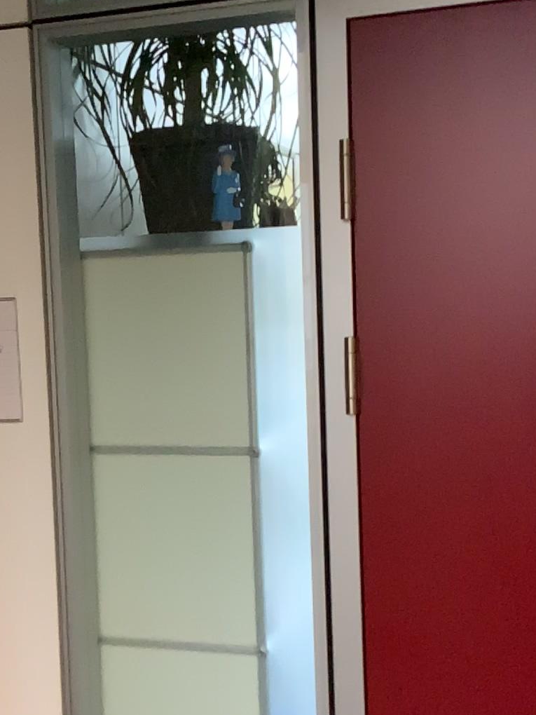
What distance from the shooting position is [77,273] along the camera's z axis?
6.55 ft

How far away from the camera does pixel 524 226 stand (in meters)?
1.66

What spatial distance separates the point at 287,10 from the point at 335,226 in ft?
1.18

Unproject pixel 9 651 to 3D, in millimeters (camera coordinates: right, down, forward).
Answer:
(-454, 516, 1936)

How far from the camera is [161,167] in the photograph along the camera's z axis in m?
2.07

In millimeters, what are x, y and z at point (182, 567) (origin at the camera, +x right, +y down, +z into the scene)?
(-150, 370, 1960)

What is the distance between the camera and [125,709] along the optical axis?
2.00 meters

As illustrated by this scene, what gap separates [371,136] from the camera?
5.62 ft

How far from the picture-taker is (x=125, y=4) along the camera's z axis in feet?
6.18

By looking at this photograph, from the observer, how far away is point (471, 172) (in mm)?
1671

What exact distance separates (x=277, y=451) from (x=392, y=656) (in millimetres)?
372

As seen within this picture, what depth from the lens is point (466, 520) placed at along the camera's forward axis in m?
1.71

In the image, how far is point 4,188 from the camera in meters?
1.88

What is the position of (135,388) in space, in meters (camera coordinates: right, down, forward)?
(-0.23, 0.06, 1.97)
